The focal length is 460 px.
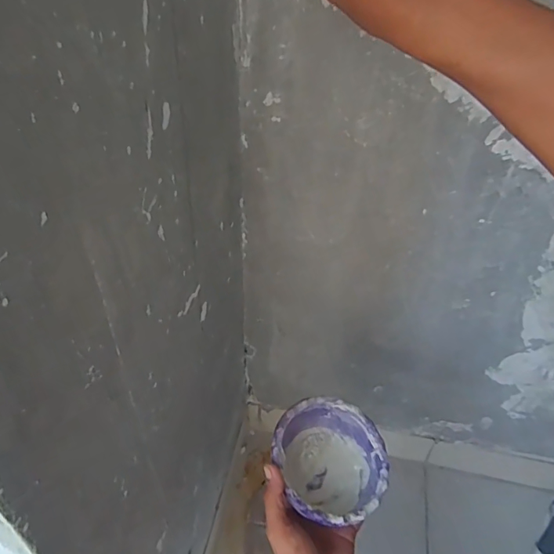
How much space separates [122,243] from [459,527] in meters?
0.87

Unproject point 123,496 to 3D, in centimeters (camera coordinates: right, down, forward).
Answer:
(-11.9, 17.0, 35.8)

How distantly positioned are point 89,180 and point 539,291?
568mm

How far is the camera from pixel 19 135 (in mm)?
178

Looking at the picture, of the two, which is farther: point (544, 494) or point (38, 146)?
point (544, 494)

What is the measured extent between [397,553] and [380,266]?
53.0 centimetres

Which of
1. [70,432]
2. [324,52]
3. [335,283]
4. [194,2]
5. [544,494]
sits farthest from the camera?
[544,494]

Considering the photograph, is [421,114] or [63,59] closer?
[63,59]

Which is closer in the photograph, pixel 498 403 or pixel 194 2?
pixel 194 2

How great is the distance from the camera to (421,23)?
28.3 cm

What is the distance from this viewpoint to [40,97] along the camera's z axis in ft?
0.61

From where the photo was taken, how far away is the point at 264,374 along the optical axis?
2.681 feet

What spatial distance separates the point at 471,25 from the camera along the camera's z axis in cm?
27.0

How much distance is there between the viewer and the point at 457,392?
778 millimetres

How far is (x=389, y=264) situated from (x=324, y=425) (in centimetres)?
22.2

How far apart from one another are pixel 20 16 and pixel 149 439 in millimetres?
328

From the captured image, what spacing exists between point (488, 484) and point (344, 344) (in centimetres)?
45.6

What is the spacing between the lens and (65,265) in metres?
0.23

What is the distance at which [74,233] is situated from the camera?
22.9 centimetres

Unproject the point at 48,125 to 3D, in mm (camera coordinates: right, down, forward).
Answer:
(-98, -65, 194)

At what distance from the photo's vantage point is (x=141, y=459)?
38.3 cm

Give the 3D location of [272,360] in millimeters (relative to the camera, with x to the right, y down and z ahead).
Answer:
(-9, 143, 794)

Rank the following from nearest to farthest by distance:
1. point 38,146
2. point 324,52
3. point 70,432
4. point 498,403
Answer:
1. point 38,146
2. point 70,432
3. point 324,52
4. point 498,403
